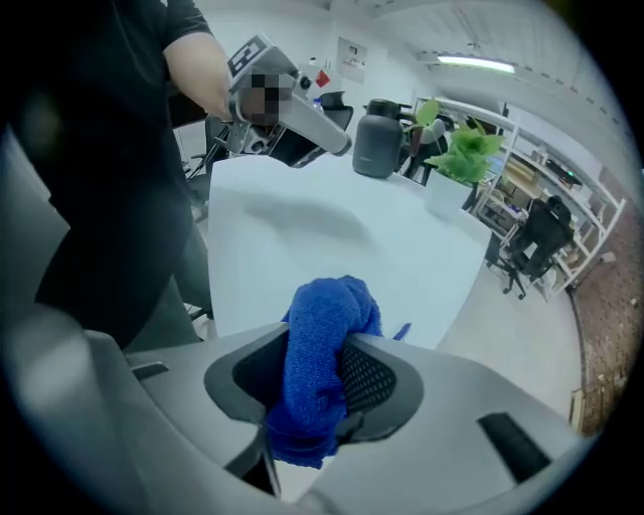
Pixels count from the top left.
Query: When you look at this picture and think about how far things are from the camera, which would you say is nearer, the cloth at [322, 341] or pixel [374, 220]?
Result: The cloth at [322, 341]
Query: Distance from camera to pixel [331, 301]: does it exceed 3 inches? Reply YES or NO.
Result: YES
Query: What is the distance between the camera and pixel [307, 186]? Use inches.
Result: 12.8 inches
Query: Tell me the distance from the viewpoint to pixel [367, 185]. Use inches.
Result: 14.2 inches
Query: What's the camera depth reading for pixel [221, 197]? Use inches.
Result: 10.9 inches
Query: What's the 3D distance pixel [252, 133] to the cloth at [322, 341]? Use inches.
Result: 8.3 inches
